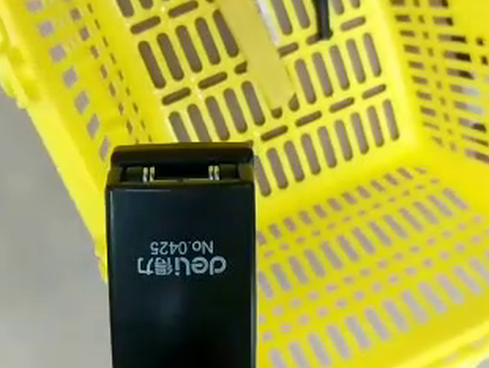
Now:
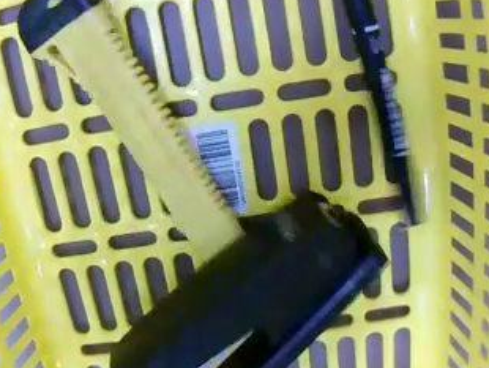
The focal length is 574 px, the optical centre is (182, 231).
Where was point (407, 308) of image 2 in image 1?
[384, 85]
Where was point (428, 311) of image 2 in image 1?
[397, 82]
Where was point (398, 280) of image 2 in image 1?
[374, 68]
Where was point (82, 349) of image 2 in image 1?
hidden
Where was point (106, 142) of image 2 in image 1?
[186, 20]
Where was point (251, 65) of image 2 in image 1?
out of view
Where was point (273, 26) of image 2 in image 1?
out of view
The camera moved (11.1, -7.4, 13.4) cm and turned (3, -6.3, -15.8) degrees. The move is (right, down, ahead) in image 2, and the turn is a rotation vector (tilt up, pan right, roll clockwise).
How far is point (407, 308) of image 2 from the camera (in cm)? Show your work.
Match in image 1: (384, 85)
Lens distortion: too large to triangulate
Estimated depth ≈ 25.6 cm
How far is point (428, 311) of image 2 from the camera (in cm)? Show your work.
Match in image 1: (397, 82)
Lens distortion: too large to triangulate
Estimated depth ≈ 25.1 cm
